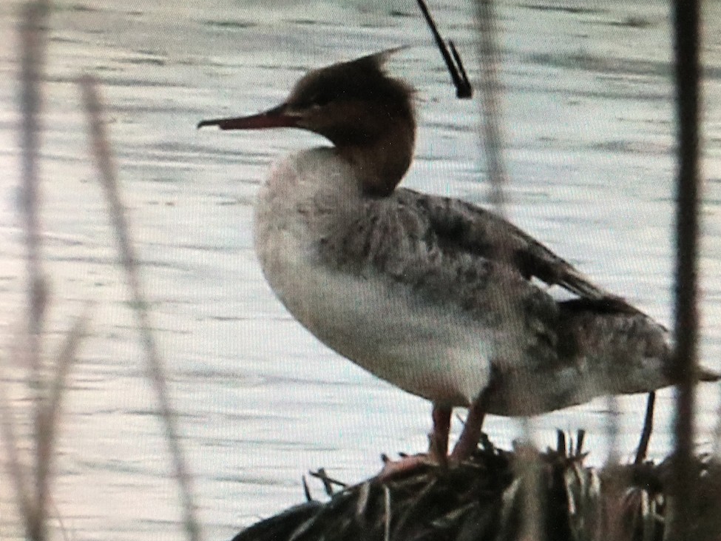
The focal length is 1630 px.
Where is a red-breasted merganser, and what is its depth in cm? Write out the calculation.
Position in the image: (432, 271)
Edge pixels: (216, 119), (631, 392)
Apparent span = √((631 − 216)² + (392 − 119)²) = 497 px
Real span ≈ 33.3 cm
Depth = focal length × real span / apparent span = 1630 × 33.3 / 497 = 109.2 cm
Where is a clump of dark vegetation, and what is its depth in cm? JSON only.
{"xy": [483, 533], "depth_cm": 108.6}
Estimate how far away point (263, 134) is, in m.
1.10
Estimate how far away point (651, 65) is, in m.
1.11
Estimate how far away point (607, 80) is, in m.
1.11
